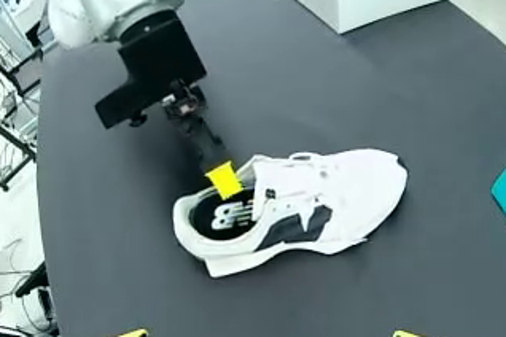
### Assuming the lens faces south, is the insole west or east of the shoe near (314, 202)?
east

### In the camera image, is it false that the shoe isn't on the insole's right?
yes

